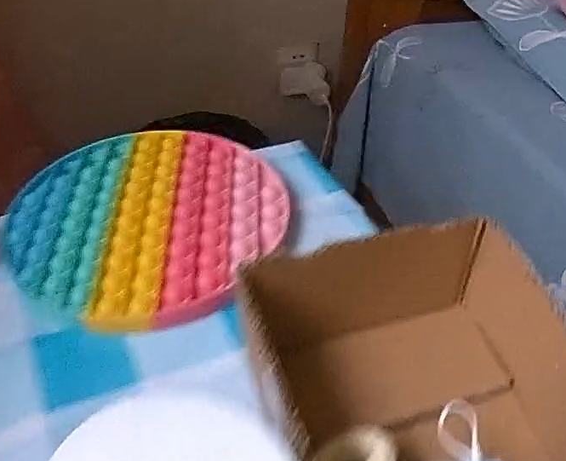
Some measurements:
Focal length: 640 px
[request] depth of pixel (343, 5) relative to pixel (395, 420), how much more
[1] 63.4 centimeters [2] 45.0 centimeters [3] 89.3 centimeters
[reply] [3] 89.3 centimeters
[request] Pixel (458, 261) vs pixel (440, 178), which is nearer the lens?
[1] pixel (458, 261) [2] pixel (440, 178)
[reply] [1] pixel (458, 261)
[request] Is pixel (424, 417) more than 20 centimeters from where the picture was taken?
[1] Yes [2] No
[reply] [1] Yes
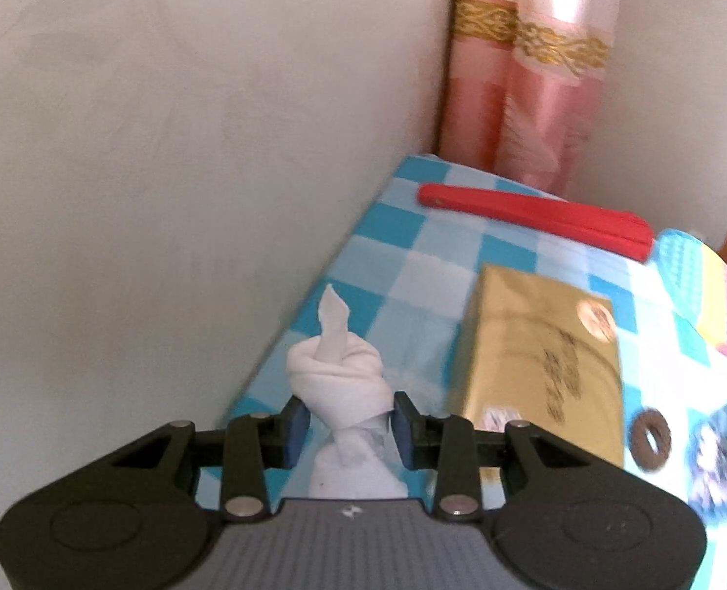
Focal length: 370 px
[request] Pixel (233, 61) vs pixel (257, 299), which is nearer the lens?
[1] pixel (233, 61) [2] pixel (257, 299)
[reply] [1] pixel (233, 61)
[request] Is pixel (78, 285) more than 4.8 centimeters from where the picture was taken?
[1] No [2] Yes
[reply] [2] Yes
